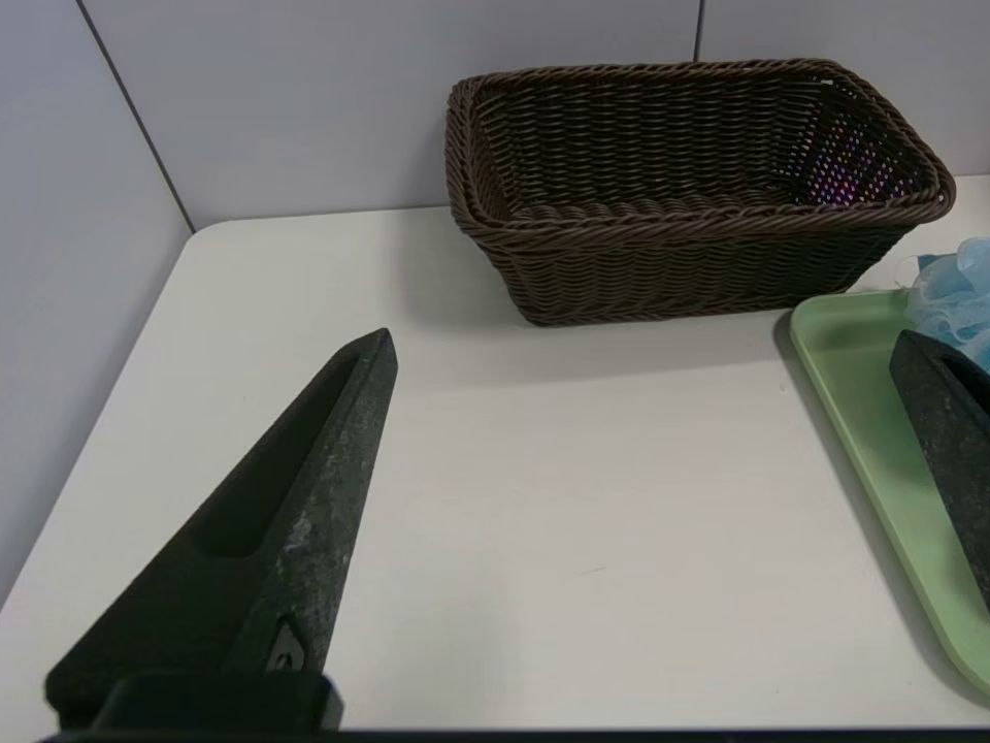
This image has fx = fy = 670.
**Question:** Next: overall length of the brown basket near (674,189).
**Answer:** around 29.1 cm

**Question:** Give the depth of the brown basket near (674,189) relative to the camera.
**Answer:** around 54.0 cm

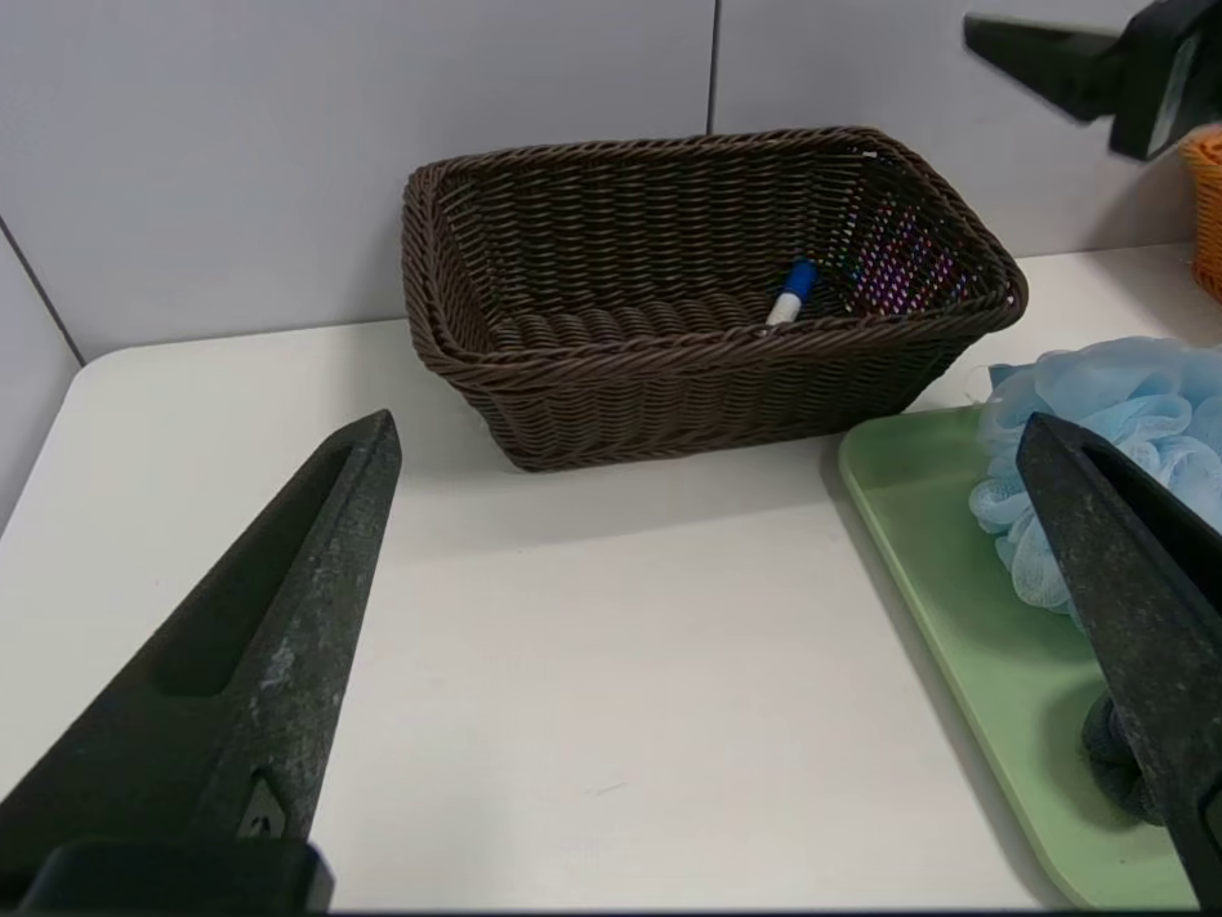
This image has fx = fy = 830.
**Question:** Give the depth of the brown basket near (598,253) relative to the camera.
**Answer:** around 52.3 cm

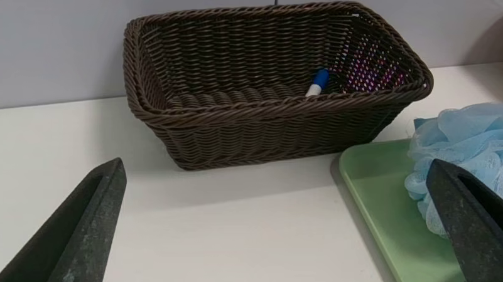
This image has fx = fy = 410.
**Question:** Give the depth of the marker near (320,79) relative to the camera.
**Answer:** around 52.4 cm

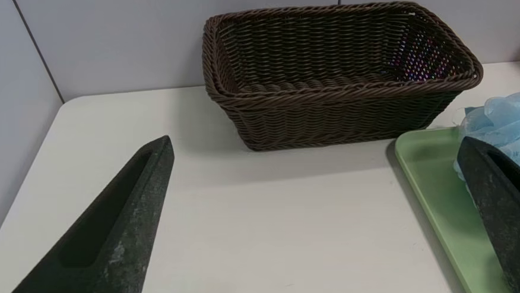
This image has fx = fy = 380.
**Question:** Give the depth of the brown basket near (328,75) relative to the camera.
**Answer:** around 56.5 cm

